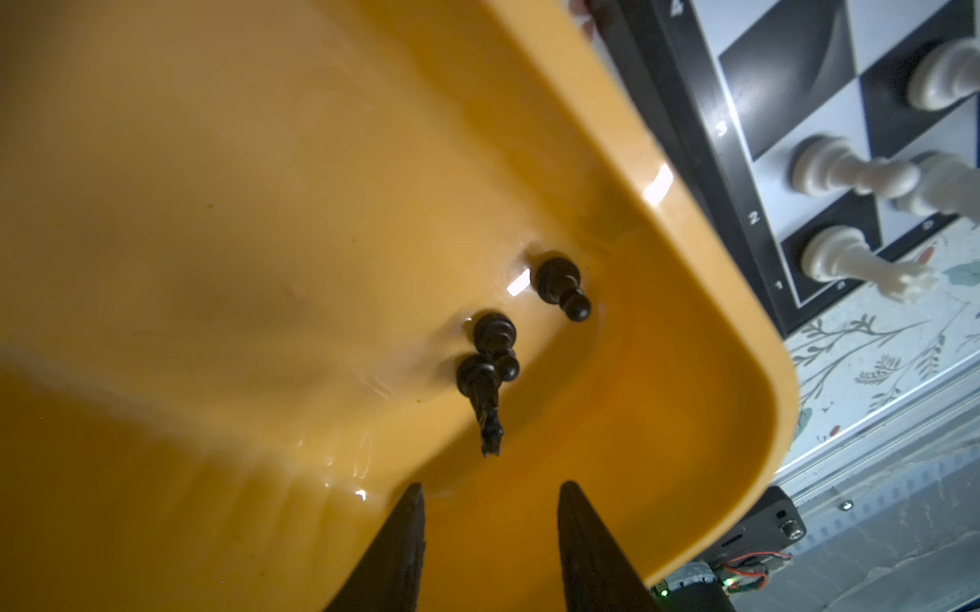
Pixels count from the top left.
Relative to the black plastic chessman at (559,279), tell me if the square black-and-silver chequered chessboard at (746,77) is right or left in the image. right
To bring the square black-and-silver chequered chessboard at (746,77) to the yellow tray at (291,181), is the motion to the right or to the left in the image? left
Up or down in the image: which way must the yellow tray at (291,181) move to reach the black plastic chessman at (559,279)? down
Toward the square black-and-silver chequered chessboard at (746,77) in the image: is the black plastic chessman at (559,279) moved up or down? up
